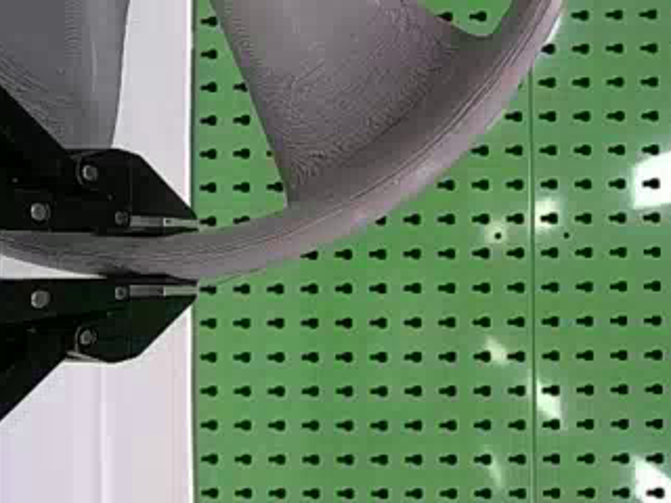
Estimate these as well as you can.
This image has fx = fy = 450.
**Question:** Tell me the distance between the camera and the surface at 202,480. (in centimeters) Answer in a sentence.
**Answer:** It's roughly 67.4 centimetres from the lens.

**Question:** The surface at 458,457 is less than 30 centimetres from camera, true?
**Answer:** Nope

**Question:** Along the viewing direction, how far away is the surface at 162,367? (in centimeters) Tell me briefly.
**Answer:** Estimated at 59.7 centimetres.

**Question:** the depth at the surface at 187,453? (in centimeters) Answer in a sentence.
**Answer:** It's roughly 66.5 centimetres from the lens.

**Question:** Please report the distance between the lens and the surface at 552,130. (in centimeters) Tell me briefly.
**Answer:** Approximately 62.9 centimetres.

**Question:** what depth is the surface at 460,483 at
(in centimeters) Answer in a sentence.
**Answer:** It's 63.1 centimetres away.

**Question:** Report the depth value at the surface at 621,154. (in centimeters) Tell me briefly.
**Answer:** About 62.0 centimetres from the camera.

